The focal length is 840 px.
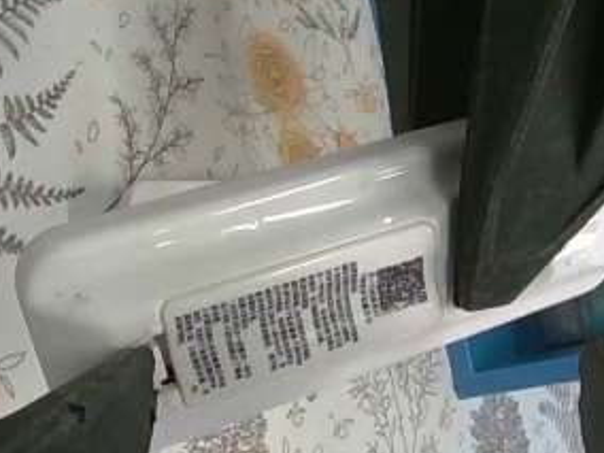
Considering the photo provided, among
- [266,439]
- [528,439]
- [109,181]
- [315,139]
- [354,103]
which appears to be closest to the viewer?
[109,181]

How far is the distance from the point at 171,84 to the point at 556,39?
0.726 ft

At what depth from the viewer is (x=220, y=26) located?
0.37 metres

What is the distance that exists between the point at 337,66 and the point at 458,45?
0.813ft

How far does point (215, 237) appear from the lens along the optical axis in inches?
5.96

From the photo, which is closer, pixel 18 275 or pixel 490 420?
pixel 18 275

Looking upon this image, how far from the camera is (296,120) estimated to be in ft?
1.28

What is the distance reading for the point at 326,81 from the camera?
415 mm

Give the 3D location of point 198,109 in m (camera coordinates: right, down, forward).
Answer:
(-0.041, -0.047, 0.344)

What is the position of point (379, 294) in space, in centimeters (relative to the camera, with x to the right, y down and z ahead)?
(1.5, 1.3, 16.4)

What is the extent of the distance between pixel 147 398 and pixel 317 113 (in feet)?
0.90

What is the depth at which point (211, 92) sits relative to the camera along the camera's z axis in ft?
1.16

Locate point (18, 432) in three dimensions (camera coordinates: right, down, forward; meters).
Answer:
(-0.034, 0.025, 0.103)

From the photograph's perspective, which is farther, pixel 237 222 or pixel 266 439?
pixel 266 439

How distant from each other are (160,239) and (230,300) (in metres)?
0.02

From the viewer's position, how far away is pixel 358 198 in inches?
6.28

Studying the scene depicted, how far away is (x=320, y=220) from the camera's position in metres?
0.16

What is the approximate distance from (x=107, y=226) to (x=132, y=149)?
169mm

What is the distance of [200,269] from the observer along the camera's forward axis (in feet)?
0.49

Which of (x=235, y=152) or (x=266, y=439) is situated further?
(x=235, y=152)

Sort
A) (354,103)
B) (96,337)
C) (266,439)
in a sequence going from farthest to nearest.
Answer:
1. (354,103)
2. (266,439)
3. (96,337)

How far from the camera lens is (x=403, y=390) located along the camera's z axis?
15.63 inches
